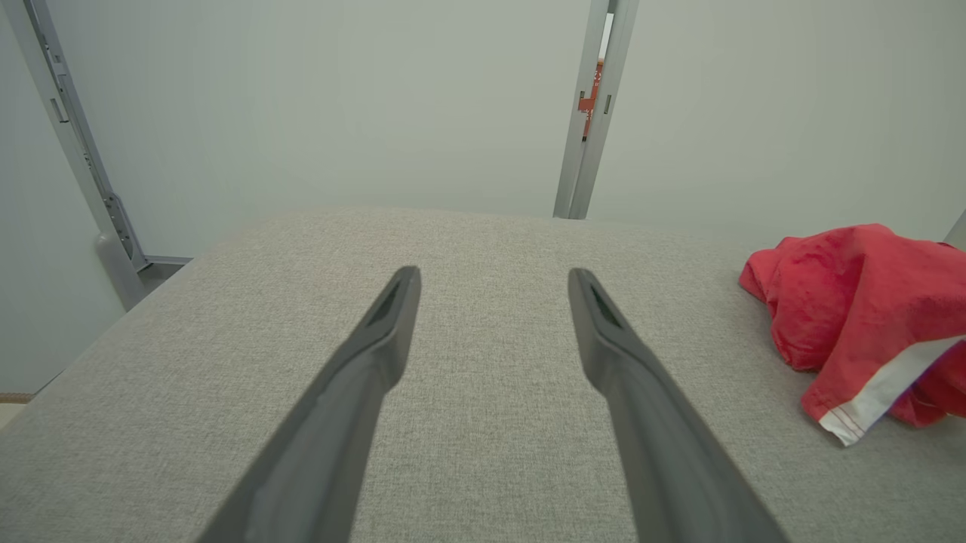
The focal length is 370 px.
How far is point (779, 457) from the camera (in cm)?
21.5
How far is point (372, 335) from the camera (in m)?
0.080
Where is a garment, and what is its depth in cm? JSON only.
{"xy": [860, 316], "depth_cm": 21.6}
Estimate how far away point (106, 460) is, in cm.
18.6
